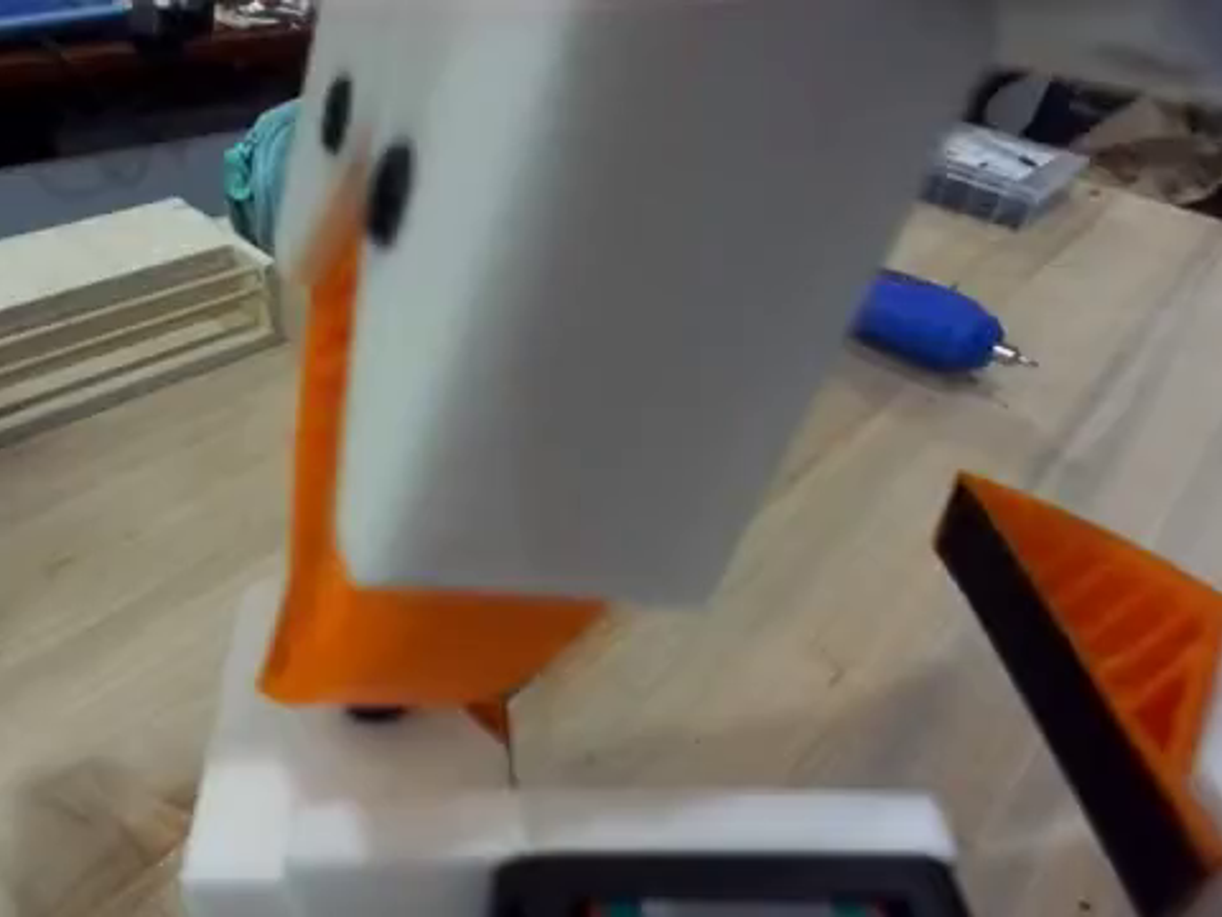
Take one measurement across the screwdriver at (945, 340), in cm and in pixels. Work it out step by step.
True size ≈ 4.3 cm
Opposite edges: (934, 368), (964, 297)
Apparent size = sqrt((964 - 934)^2 + (368 - 297)^2) = 77 px
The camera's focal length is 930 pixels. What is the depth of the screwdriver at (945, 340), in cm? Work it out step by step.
Distance = focal length * true size / apparent size = 930 * 4.3 / 77 = 51.9 cm
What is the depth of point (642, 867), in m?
0.09
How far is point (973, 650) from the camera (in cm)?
38.8
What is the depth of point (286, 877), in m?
0.10
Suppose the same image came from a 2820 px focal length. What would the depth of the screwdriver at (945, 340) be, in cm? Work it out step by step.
Distance = focal length * true size / apparent size = 2820 * 4.3 / 77 = 157.5 cm
